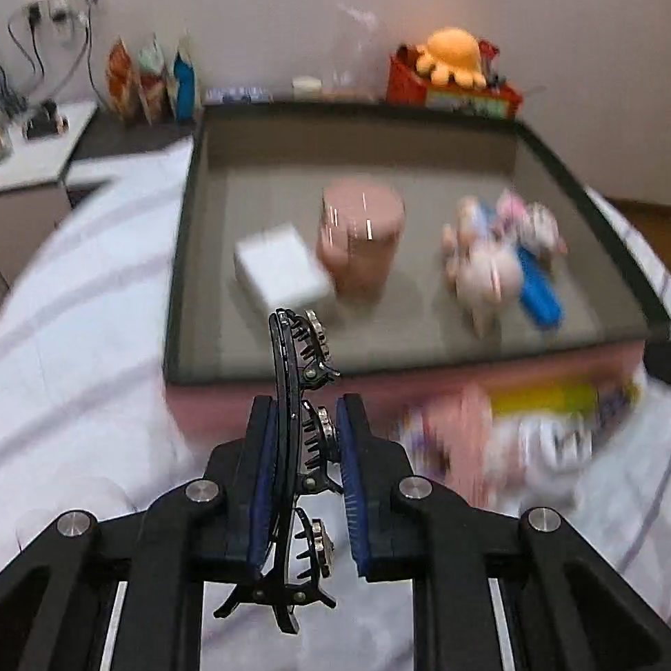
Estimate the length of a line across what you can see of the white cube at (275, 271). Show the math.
Real size ≈ 4.2 cm
Edges: (243, 283), (315, 257)
Size in pixels = √((315 − 243)² + (283 − 257)²) = 77 px
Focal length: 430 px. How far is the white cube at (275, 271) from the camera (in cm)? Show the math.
Depth = focal length × real size ÷ size in pixels = 430 × 4.2 ÷ 77 = 23.5 cm
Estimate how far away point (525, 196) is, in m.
0.34
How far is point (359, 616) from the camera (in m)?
0.14
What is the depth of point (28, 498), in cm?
15.8
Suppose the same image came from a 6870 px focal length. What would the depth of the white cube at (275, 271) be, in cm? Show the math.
Depth = focal length × real size ÷ size in pixels = 6870 × 4.2 ÷ 77 = 374.7 cm
